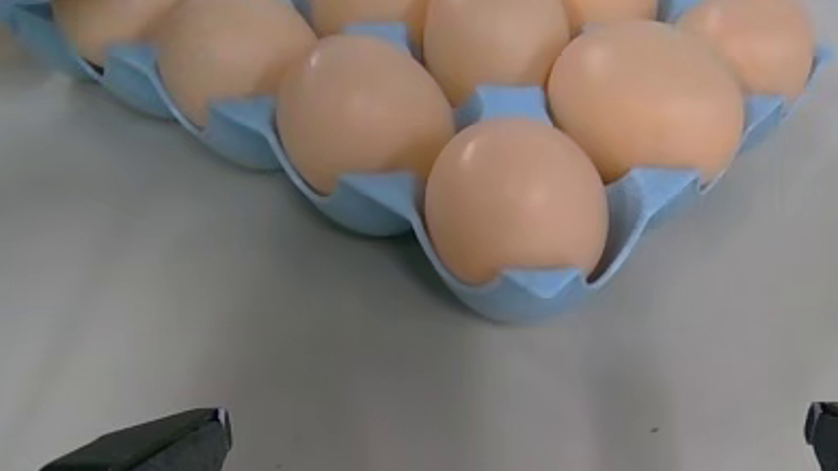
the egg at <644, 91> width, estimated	1.8 inches.
